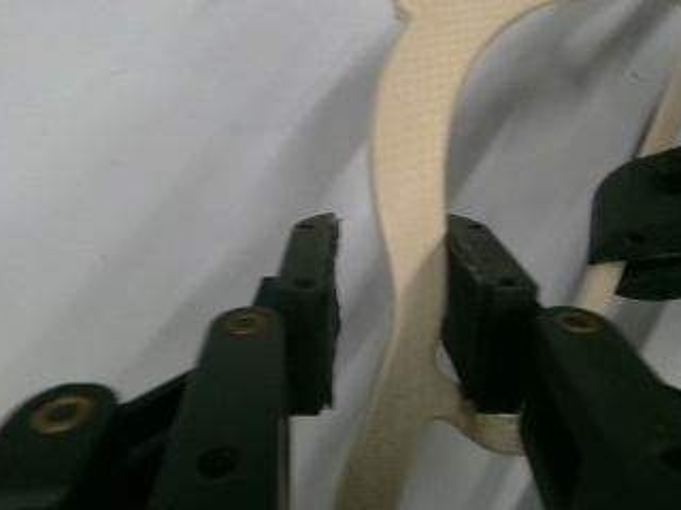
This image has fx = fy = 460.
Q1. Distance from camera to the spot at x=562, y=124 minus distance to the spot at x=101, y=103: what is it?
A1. approximately 2.4 cm

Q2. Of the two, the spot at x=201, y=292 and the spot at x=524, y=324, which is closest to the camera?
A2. the spot at x=524, y=324

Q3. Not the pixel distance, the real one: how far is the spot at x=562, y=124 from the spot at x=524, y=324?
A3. approximately 11.6 cm

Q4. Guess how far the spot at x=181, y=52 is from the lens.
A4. approximately 14.3 cm

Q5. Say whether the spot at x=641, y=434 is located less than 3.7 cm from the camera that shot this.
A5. no

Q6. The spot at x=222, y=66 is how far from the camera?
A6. approximately 14.4 cm

